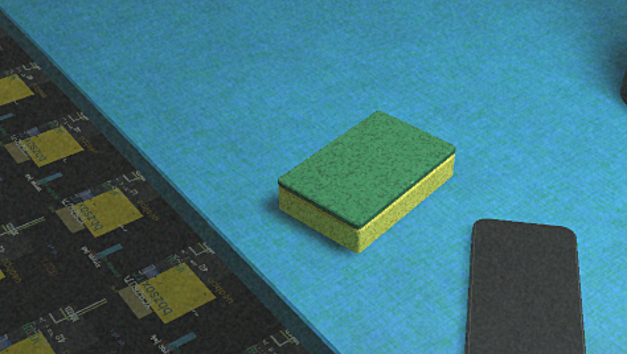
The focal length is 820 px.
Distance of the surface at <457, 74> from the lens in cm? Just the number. 73.0
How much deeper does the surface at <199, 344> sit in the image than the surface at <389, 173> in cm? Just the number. 93.1
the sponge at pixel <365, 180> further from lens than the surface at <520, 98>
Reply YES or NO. NO
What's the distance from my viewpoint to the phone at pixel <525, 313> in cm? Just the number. 49.7
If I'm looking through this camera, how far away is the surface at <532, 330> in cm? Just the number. 48.6
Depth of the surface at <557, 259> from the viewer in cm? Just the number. 53.3
